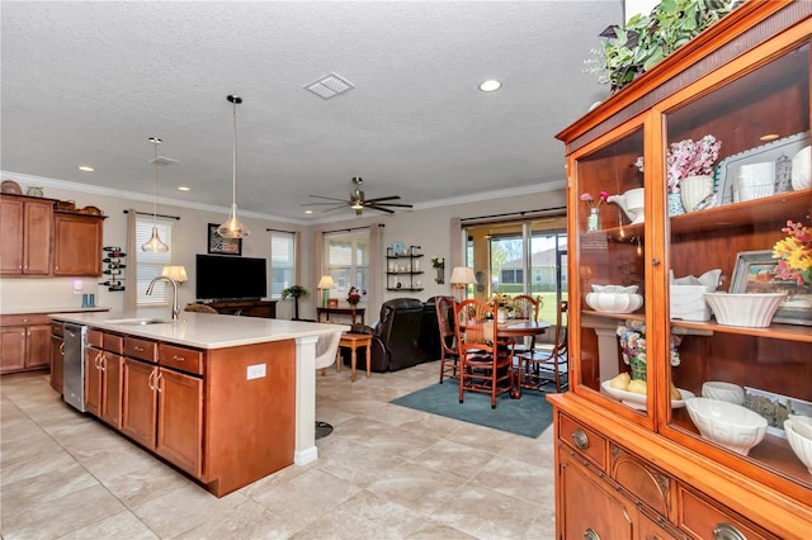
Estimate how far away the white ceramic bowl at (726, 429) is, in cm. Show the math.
Endpoints: (685, 402), (764, 437)
True size ≈ 22.5 cm
Size in the image = √((764 − 685)² + (437 − 402)²) = 86 px
Focal length ≈ 400 px
Depth = focal length × true size / size in the image = 400 × 22.5 / 86 = 104.7 cm
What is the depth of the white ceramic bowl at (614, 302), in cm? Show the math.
Endpoints: (586, 302), (642, 303)
True size ≈ 20.0 cm
Size in the image = √((642 − 586)² + (303 − 302)²) = 56 px
Depth = focal length × true size / size in the image = 400 × 20.0 / 56 = 142.9 cm
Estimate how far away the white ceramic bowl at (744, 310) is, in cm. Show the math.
Endpoints: (704, 296), (785, 298)
True size ≈ 20.9 cm
Size in the image = √((785 − 704)² + (298 − 296)²) = 81 px
Depth = focal length × true size / size in the image = 400 × 20.9 / 81 = 103.2 cm
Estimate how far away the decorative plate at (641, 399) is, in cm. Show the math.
Endpoints: (600, 384), (695, 395)
True size ≈ 30.9 cm
Size in the image = √((695 − 600)² + (395 − 384)²) = 96 px
Depth = focal length × true size / size in the image = 400 × 30.9 / 96 = 128.8 cm
